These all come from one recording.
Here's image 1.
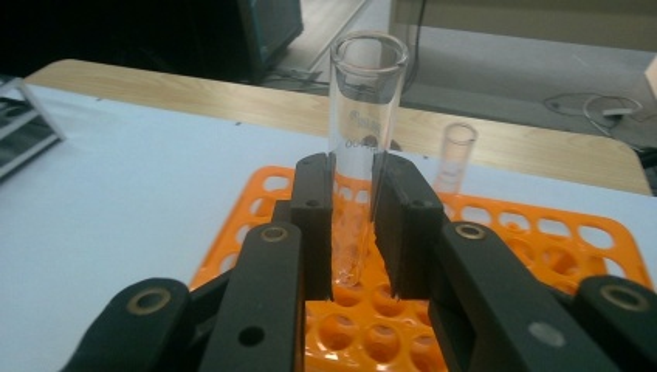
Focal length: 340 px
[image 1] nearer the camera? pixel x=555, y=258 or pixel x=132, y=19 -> pixel x=555, y=258
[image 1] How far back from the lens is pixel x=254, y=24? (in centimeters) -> about 150.1 centimeters
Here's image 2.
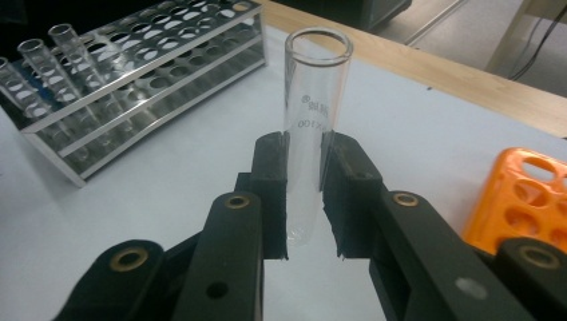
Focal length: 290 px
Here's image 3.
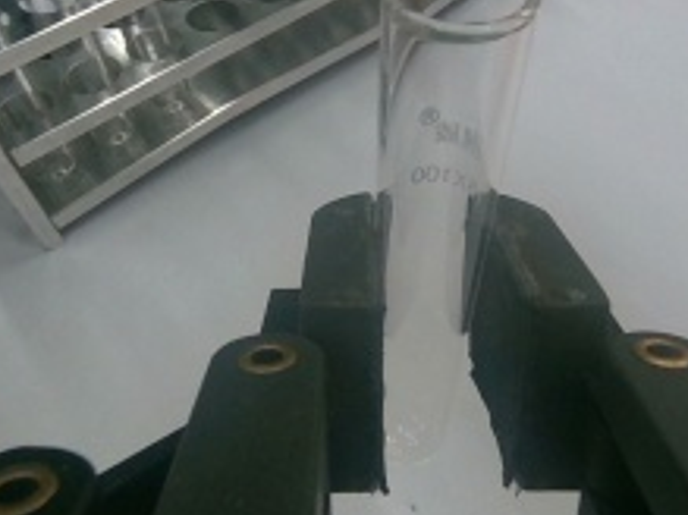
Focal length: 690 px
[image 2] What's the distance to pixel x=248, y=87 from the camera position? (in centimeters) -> about 33.8 centimeters
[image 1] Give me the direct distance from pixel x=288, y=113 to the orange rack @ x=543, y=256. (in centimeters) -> about 30.8 centimeters
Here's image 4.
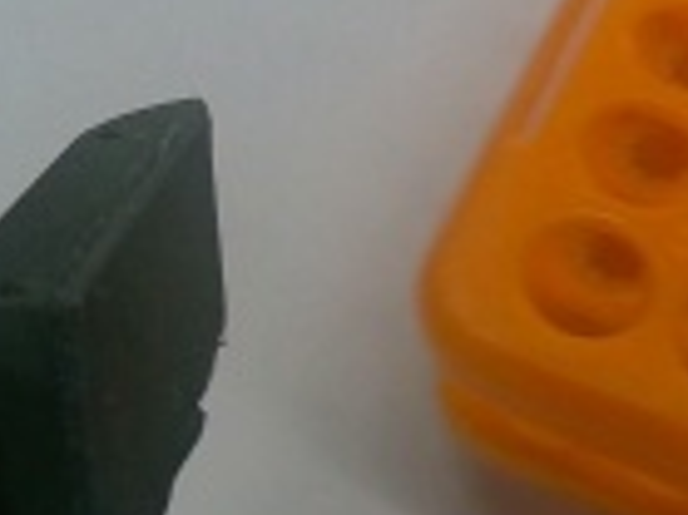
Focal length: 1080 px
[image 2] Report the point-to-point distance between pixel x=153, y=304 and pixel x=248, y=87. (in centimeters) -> about 30.5 centimeters
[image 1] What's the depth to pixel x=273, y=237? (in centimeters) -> about 7.2 centimeters
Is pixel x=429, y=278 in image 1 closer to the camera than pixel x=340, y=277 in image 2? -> yes
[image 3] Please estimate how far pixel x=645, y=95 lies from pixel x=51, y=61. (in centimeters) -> about 21.2 centimeters
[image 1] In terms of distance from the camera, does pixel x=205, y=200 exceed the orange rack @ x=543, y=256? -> yes
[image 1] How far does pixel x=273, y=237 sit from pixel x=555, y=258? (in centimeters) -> about 18.9 centimeters
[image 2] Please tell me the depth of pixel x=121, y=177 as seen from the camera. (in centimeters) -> about 26.4 centimeters
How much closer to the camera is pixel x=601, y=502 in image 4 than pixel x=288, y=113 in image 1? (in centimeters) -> 25.2 centimeters
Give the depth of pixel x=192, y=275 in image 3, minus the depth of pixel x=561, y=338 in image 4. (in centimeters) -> 8.7 centimeters
